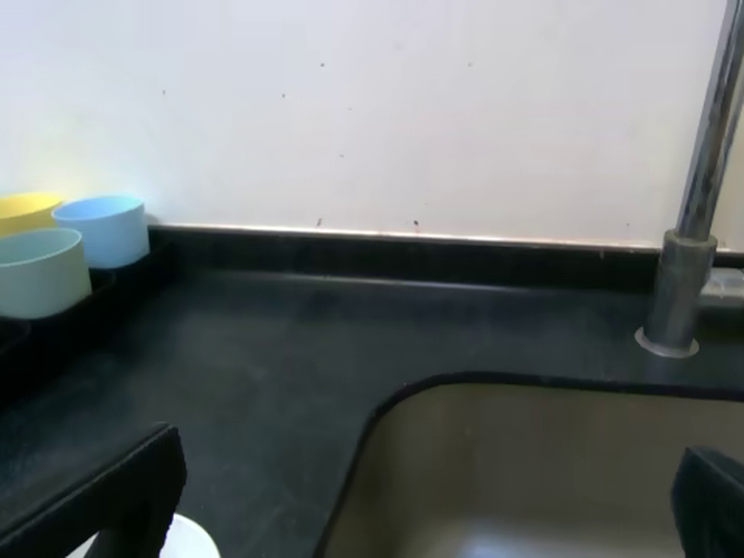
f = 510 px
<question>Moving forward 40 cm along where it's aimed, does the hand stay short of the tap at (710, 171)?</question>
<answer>No.</answer>
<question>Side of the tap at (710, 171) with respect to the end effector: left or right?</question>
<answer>Right.</answer>
